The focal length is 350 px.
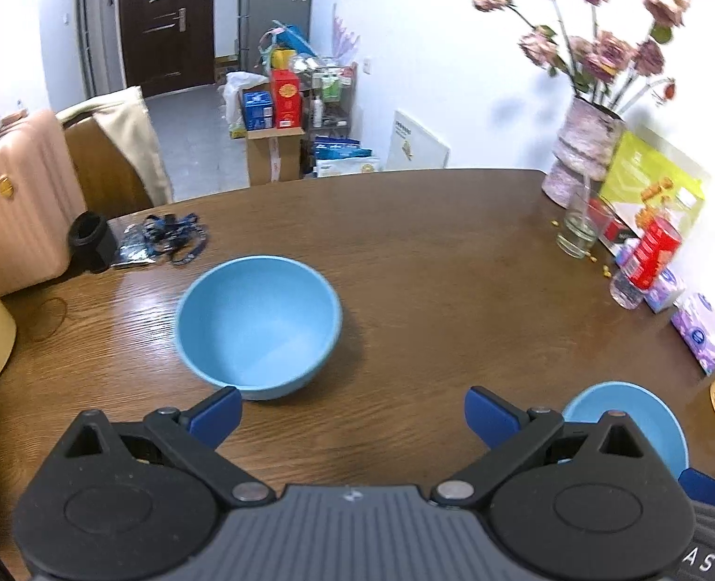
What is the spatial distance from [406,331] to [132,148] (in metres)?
0.590

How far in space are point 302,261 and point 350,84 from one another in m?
1.701

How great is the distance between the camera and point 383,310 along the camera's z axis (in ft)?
1.336

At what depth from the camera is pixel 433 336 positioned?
0.389m

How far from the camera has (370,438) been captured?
301 millimetres

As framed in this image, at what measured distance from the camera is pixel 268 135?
164.9 centimetres

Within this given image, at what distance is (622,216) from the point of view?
0.546m

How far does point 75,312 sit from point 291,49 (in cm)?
236.5

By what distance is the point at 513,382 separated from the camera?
35.4 centimetres

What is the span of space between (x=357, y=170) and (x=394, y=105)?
1.192 ft

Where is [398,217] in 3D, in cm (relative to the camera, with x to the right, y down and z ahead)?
(6.4, -11.4, 54.1)

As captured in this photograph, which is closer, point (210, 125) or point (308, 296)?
point (308, 296)

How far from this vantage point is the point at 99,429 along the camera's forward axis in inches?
2.70

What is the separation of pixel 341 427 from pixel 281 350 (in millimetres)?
100

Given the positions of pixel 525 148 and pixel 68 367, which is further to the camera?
pixel 525 148

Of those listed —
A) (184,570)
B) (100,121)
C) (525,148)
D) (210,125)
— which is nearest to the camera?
(184,570)

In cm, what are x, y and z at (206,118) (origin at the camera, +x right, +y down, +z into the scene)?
(-143.6, -166.6, 284.3)

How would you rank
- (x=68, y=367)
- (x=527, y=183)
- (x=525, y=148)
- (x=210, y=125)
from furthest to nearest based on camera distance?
(x=210, y=125) → (x=525, y=148) → (x=527, y=183) → (x=68, y=367)

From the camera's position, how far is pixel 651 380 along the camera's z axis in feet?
1.197

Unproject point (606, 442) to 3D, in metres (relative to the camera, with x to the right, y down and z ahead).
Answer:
(0.069, 0.041, 0.072)

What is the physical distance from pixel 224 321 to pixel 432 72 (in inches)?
48.32

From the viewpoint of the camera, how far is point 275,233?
1.600ft

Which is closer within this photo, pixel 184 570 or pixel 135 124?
pixel 184 570
